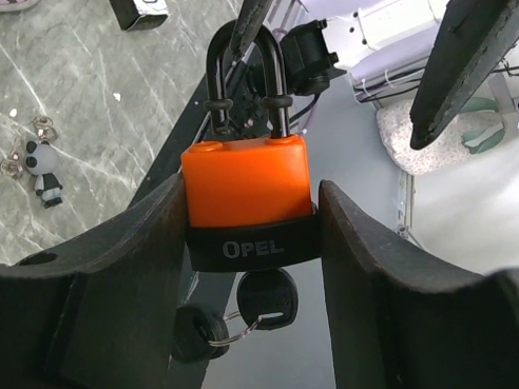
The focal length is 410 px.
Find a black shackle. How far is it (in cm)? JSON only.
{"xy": [276, 101], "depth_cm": 13.4}
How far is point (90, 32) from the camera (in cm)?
43.9
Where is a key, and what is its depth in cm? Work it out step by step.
Location: (267, 294)
Opposite edges: (237, 303), (297, 296)
Span in the image = √((297 - 237)² + (303 - 296)²) = 60 px
True span ≈ 2.1 cm
Depth = focal length × true span / span in the image = 410 × 2.1 / 60 = 14.3 cm
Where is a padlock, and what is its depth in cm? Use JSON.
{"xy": [252, 219], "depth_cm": 13.4}
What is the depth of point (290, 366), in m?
0.51
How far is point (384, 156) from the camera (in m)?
0.93
